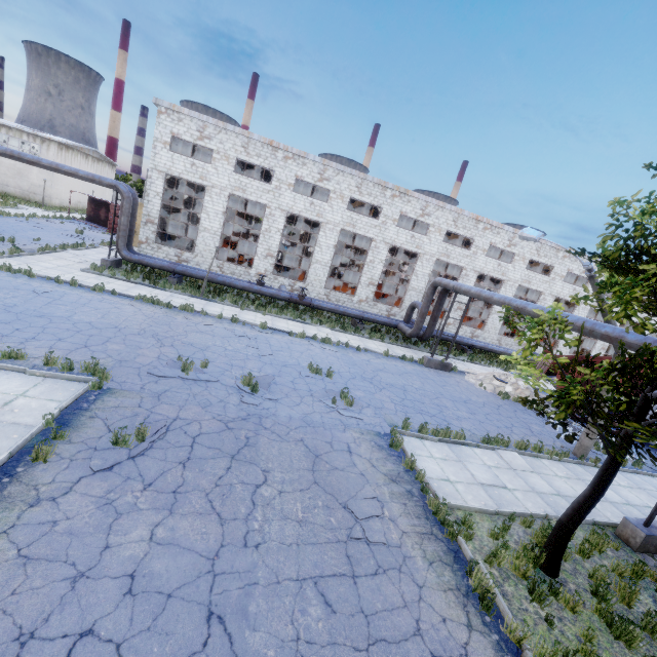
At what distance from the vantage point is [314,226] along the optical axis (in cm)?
4316

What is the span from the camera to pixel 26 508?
5199 millimetres

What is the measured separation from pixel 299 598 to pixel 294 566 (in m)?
0.53

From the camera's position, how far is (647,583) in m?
7.59

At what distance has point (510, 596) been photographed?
620 cm

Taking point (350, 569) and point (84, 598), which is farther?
point (350, 569)

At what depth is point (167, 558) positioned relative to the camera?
509cm

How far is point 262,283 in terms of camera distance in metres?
23.8

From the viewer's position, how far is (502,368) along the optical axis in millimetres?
26250

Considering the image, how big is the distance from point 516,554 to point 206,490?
6.67 metres

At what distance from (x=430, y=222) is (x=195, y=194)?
26.3 meters

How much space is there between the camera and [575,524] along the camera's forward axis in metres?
6.70

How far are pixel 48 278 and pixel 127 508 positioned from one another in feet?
49.3

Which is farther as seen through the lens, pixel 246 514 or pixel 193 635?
pixel 246 514

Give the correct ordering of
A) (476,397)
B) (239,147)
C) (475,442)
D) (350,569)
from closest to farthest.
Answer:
(350,569) < (475,442) < (476,397) < (239,147)

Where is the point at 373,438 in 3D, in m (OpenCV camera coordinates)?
(1.39, 3.45, 10.26)

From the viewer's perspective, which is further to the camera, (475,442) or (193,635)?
(475,442)

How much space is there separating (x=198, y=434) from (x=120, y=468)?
186 cm

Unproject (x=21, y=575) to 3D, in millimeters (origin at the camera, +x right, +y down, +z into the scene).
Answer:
(-4076, 3273, 4355)

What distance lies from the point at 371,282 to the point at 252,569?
2514 cm

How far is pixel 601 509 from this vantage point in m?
10.1

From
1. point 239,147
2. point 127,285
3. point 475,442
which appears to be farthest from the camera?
point 239,147

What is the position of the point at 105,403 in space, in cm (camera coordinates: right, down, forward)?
(-556, 188, 819)
